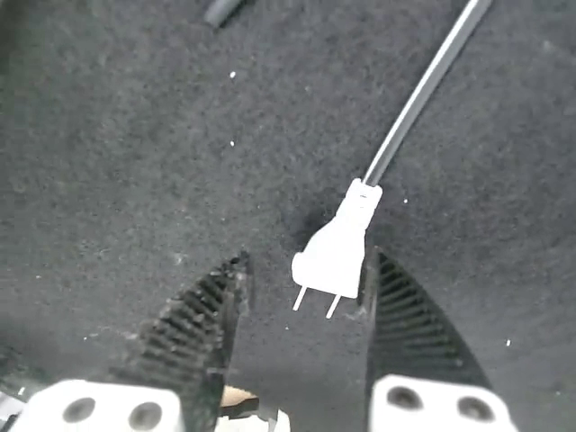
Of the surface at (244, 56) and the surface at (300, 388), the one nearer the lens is the surface at (244, 56).
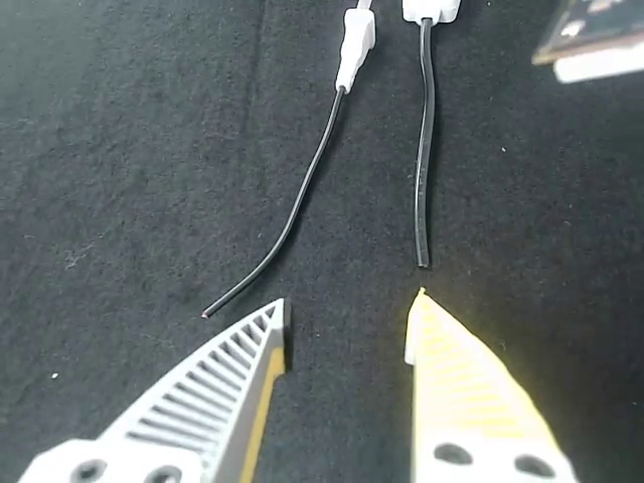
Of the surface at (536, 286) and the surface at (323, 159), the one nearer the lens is the surface at (536, 286).
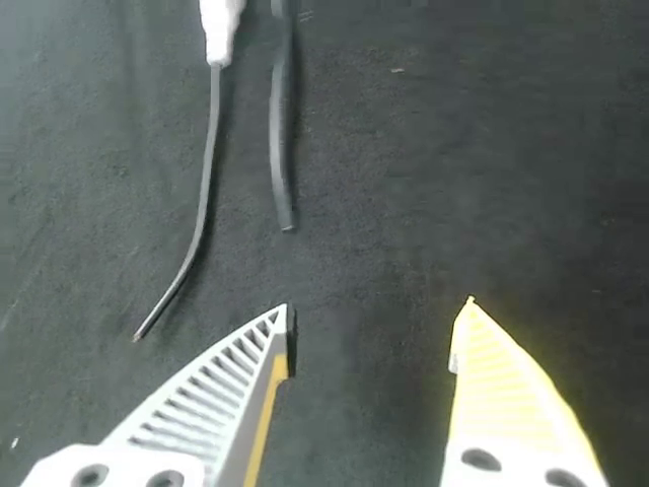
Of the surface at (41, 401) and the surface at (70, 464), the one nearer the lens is the surface at (70, 464).
